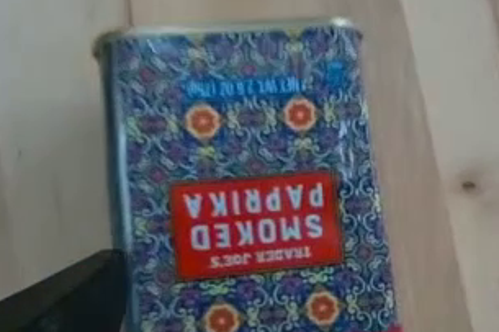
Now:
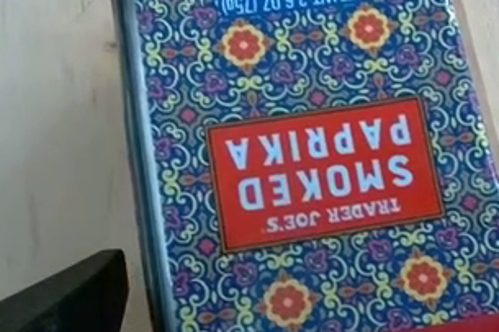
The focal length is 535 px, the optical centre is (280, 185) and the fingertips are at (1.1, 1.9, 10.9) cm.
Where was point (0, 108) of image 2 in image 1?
[23, 104]
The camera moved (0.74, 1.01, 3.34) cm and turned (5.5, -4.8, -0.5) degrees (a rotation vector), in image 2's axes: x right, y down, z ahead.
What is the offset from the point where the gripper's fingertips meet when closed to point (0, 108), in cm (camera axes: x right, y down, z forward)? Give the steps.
Same point in image 1: (23, 104)
Lens distortion: small
Corrected for the turn = (23, 104) rotated by (-5.5, 4.8, 0.5) degrees = (79, 156)
Parallax in x = 79 - 0 = 79 px
Pixels from centre = 79 - 280 = -201 px
Depth = (focal length * move right - pixels from centre * move ahead) / parallax = (535 * 0.74 - (-201) * 3.34) / 79 = (395.9 - (-671.34)) / 79 = 1067.24 / 79 = 13.5 cm
Right of the camera = (x - centre x) * depth / focal length = (0 - 280) * 13.5 / 535 = -7.1 cm
Down from the camera = (y - centre y) * depth / focal length = (108 - 185) * 13.5 / 535 = -1.9 cm
Offset = (right, down, depth) - fingertips = (-7.1, -1.9, 13.5) - (1.1, 1.9, 10.9) = (-8.2, -3.8, 2.6) cm
Between the fingers? no
